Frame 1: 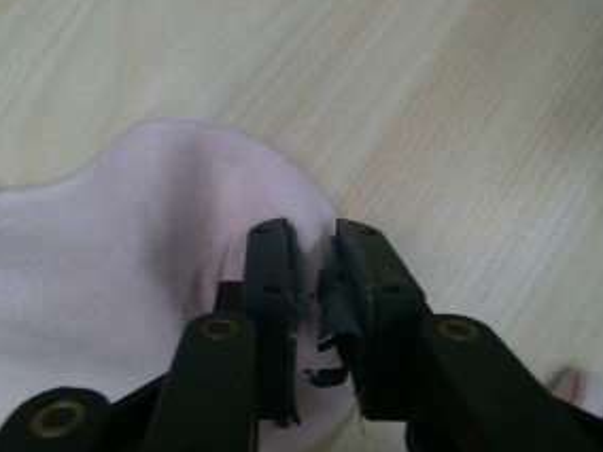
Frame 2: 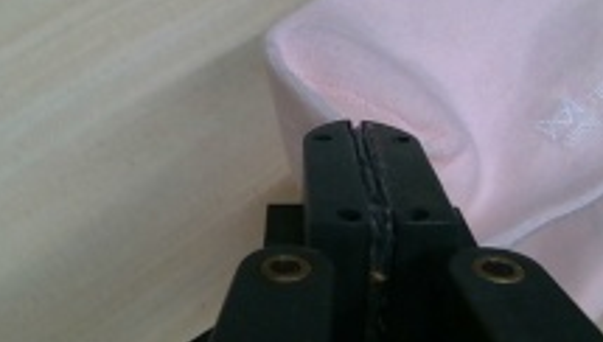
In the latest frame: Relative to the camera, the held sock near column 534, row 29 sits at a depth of 6.1 inches.
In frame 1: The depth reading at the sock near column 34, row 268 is 3.6 inches.
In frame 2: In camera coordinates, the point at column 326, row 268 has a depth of 2.8 inches.
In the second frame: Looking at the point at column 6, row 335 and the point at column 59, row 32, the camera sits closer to the point at column 6, row 335.
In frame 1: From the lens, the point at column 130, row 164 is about 4.1 inches away.
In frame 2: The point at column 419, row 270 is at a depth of 3.1 inches.
